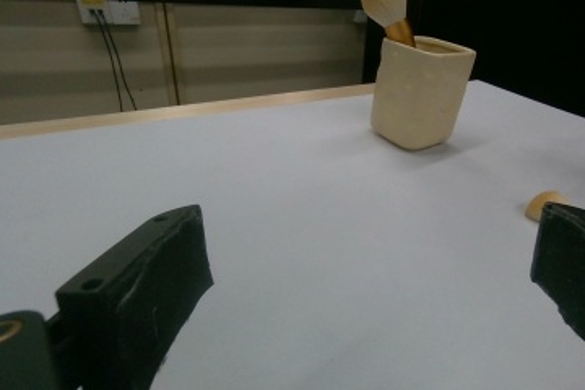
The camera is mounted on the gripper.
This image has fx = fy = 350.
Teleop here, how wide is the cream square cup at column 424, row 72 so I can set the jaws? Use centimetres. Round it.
Approx. 10 centimetres.
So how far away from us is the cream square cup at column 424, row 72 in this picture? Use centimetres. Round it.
Approx. 35 centimetres.
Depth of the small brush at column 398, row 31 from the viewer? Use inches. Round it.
Approx. 15 inches.
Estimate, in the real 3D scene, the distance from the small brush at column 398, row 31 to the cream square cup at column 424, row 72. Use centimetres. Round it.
Approx. 6 centimetres.
